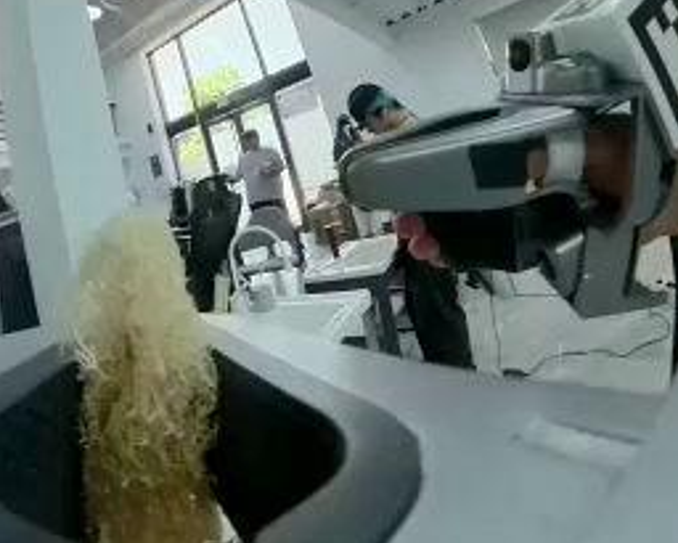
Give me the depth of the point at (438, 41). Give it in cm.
514
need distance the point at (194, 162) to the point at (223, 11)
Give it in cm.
244
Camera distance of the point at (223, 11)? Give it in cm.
504
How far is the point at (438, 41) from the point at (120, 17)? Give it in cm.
446
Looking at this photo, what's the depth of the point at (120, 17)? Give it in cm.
409
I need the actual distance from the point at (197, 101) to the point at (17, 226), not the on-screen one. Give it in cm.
518
